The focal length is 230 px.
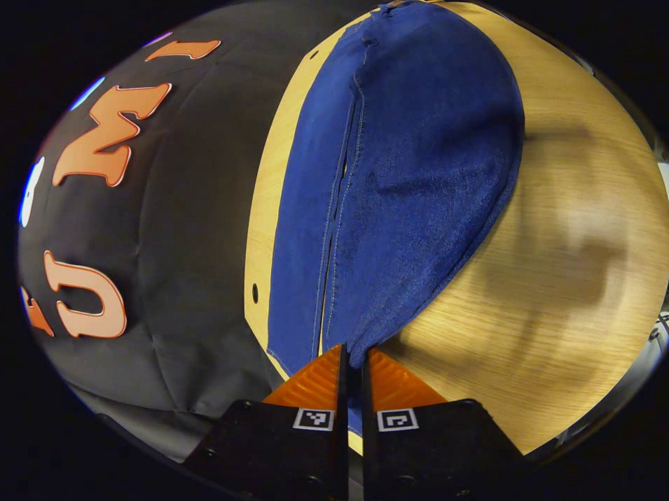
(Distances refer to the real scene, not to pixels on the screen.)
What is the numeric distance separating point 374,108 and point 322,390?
0.920ft

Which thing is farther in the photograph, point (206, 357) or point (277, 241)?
point (206, 357)

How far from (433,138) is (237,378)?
994 millimetres

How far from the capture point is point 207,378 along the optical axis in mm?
622

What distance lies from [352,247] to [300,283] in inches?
5.42

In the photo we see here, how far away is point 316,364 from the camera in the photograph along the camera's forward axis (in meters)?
0.117

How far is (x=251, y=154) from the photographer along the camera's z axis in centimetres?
69.0

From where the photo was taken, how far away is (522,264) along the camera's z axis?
3.93 inches

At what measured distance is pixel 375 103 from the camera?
196 millimetres

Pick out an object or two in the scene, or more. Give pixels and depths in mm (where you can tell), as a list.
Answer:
- table (570,264)
- booth wall (185,229): 606 mm

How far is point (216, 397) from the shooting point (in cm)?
61.1

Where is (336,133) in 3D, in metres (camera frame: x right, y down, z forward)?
(0.000, -0.177, 0.263)

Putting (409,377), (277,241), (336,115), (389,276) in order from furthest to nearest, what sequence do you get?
1. (277,241)
2. (336,115)
3. (389,276)
4. (409,377)

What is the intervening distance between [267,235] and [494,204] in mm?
488

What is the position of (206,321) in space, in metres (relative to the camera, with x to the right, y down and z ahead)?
(-0.467, 0.285, 0.676)

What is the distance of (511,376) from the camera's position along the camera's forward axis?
89 mm

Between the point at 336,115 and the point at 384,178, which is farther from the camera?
the point at 336,115

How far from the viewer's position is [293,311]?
34.5cm
